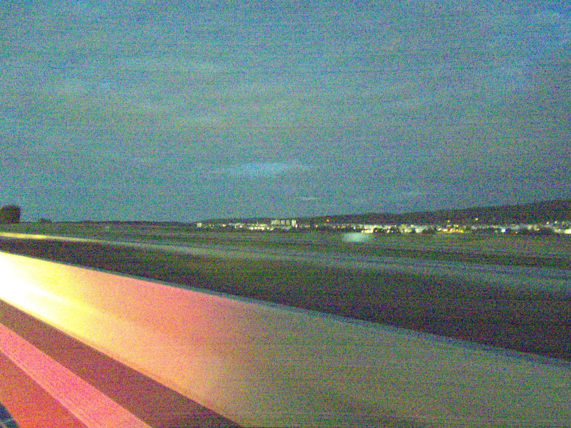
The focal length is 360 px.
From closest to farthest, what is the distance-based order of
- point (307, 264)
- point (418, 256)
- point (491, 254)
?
point (307, 264), point (491, 254), point (418, 256)

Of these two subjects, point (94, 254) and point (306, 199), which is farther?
point (306, 199)

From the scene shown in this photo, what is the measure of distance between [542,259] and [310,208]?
15.4 meters

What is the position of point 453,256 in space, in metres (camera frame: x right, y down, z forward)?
(8.99, 2.20, 19.87)

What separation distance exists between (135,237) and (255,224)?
131 ft

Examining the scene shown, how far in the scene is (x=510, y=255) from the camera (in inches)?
722

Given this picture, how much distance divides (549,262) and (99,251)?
62.6ft

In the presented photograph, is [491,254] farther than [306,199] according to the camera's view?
No

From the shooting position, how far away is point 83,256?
7402mm

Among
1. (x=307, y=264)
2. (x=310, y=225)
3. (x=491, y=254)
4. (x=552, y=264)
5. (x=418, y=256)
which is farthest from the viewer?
(x=310, y=225)

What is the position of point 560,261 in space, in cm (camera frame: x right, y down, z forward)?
(1247, 212, 1713)

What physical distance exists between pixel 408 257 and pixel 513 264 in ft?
16.4

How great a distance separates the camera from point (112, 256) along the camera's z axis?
312 inches

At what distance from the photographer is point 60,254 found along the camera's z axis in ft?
25.6

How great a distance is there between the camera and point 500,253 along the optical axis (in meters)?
18.6

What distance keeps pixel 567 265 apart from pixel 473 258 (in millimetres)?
3735

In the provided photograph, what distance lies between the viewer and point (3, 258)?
6.96m

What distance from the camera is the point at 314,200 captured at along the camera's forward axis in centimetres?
2878

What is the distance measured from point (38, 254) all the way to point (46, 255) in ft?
1.46

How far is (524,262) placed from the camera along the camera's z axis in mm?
17891

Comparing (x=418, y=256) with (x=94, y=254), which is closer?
(x=94, y=254)

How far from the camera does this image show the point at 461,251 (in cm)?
1965

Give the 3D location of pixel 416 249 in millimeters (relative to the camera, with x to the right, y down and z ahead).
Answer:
(7479, 1974, 21065)
